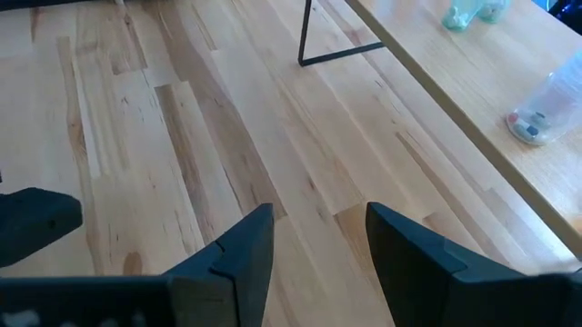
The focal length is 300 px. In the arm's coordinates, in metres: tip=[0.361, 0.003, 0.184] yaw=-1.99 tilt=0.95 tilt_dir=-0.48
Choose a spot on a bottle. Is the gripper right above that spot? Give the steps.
Bottle: pixel (546, 116)
Where the gripper would land: (291, 299)
Error right in the picture ~ 0.155 m
Error up in the picture ~ 0.087 m
Picture right, in the arm's axes = (cos(yaw), sin(yaw)) = (cos(-1.99), sin(-1.99)) = (-0.407, -0.913)
Picture up, in the arm's axes = (-sin(yaw), cos(yaw)) = (0.913, -0.407)
Move = error right * picture right + error up * picture up = 0.155 * (-0.407, -0.913) + 0.087 * (0.913, -0.407) = (0.016, -0.177) m
New position = tip + move = (0.361, 0.003) + (0.016, -0.177) = (0.377, -0.174) m
Length of the move = sqrt(0.016**2 + (-0.177)**2) = 0.178 m
Lined up (within 0.02 m)? 0.178 >= 0.02, so no
